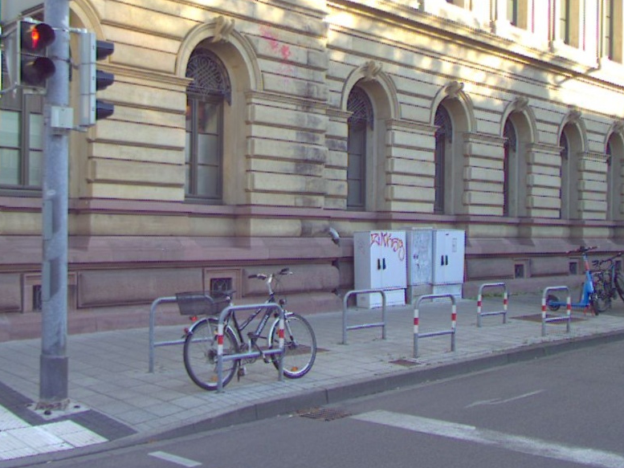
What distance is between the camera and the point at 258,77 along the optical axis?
42.8 ft

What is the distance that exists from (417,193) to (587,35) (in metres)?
9.42

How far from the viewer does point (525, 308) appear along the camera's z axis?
15.4 metres

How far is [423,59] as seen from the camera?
17.3 meters

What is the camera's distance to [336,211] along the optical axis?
1503cm

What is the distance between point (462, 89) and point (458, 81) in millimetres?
354

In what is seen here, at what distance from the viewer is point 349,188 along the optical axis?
52.8ft

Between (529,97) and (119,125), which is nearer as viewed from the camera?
(119,125)

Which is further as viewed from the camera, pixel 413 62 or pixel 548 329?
pixel 413 62

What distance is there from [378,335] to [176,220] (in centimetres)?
329

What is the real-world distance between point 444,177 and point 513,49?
3475 millimetres

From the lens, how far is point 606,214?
24.5 m

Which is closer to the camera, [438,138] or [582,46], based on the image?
[438,138]

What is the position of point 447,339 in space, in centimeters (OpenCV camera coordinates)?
(179, 137, 1133)

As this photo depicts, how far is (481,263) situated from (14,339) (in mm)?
12076

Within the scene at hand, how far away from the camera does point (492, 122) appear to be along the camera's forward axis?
1942 cm

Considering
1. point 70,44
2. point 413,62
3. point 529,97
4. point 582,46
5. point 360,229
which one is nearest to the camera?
point 70,44

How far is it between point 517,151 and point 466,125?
2.98 metres

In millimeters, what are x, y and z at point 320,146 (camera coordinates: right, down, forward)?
(113, -1475, 14193)

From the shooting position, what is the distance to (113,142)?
10.9m

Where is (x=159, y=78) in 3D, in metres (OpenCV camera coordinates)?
(-2.23, -2.19, 11.46)

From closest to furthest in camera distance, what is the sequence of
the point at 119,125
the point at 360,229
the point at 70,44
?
the point at 70,44, the point at 119,125, the point at 360,229

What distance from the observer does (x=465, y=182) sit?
62.3 ft
